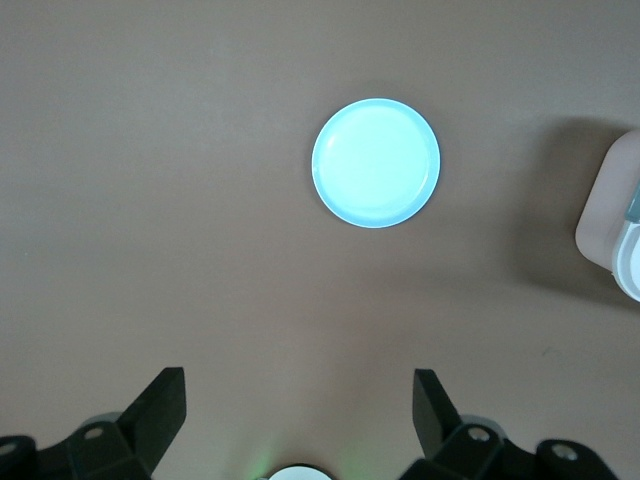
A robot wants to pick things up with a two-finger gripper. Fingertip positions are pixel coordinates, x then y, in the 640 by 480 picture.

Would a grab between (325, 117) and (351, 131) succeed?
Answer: Yes

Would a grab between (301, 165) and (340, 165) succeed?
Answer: Yes

